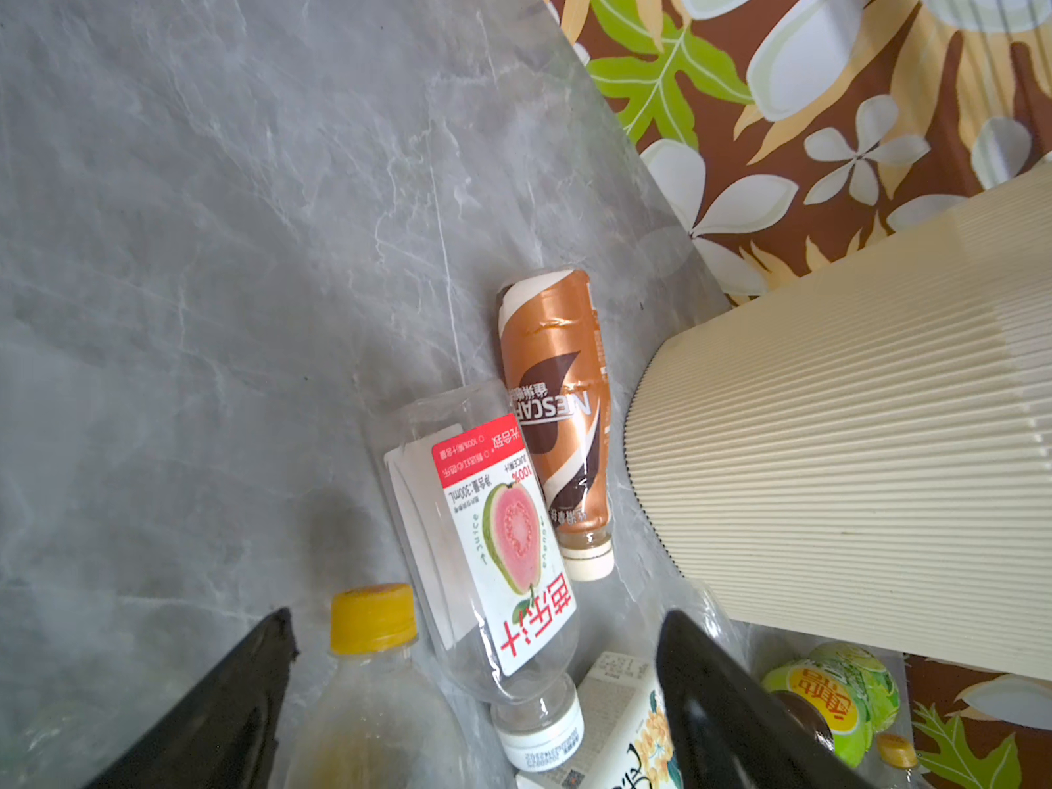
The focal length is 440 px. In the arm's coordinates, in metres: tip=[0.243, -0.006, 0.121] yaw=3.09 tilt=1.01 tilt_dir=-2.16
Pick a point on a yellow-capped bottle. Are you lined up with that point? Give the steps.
Yellow-capped bottle: pixel (375, 619)
Going straight down, the gripper lands at: (332, 610)
Error right in the picture ≈ 0.012 m
Error up in the picture ≈ -0.002 m
Picture right, in the arm's axes = (cos(yaw), sin(yaw)) = (cos(3.09), sin(3.09)) = (-0.999, 0.052)
Picture up, in the arm's axes = (-sin(yaw), cos(yaw)) = (-0.052, -0.999)
Move = error right × picture right + error up × picture up = 0.012 × (-0.999, 0.052) + (-0.002) × (-0.052, -0.999) = (-0.012, 0.003) m
Goal = tip + move = (0.243, -0.006) + (-0.012, 0.003) = (0.231, -0.003) m
Length of the move = √((-0.012)² + 0.003²) = 0.012 m
Lined up (within 0.02 m)? 0.012 < 0.02, so yes
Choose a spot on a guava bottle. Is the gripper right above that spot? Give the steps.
Guava bottle: pixel (494, 539)
Going straight down, the gripper lands at: (332, 610)
Error right in the picture ≈ 0.062 m
Error up in the picture ≈ 0.022 m
Picture right, in the arm's axes = (cos(yaw), sin(yaw)) = (cos(3.09), sin(3.09)) = (-0.999, 0.052)
Picture up, in the arm's axes = (-sin(yaw), cos(yaw)) = (-0.052, -0.999)
Move = error right × picture right + error up × picture up = 0.062 × (-0.999, 0.052) + 0.022 × (-0.052, -0.999) = (-0.063, -0.019) m
Goal = tip + move = (0.243, -0.006) + (-0.063, -0.019) = (0.180, -0.025) m
Length of the move = √((-0.063)² + (-0.019)²) = 0.066 m
Lined up (within 0.02 m)? 0.066 ≥ 0.02, so no
